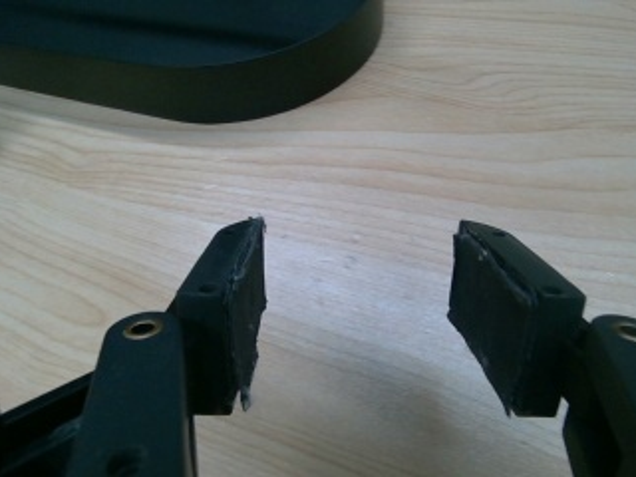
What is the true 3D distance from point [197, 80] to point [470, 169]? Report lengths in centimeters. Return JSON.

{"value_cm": 11.5}

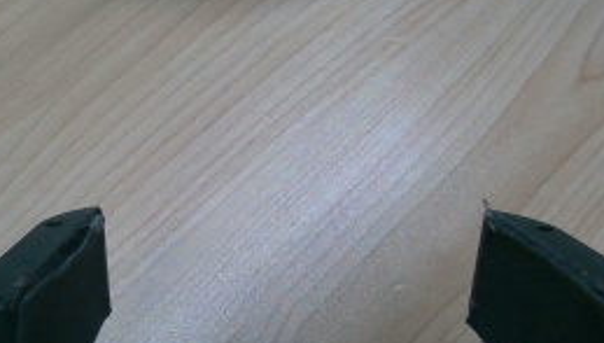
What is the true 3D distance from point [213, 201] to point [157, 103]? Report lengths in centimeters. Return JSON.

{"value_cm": 4.5}

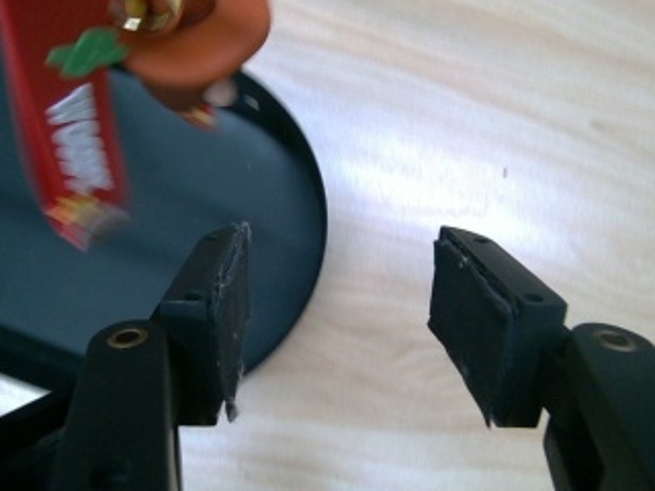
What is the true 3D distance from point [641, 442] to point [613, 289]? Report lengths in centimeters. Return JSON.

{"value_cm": 19.5}

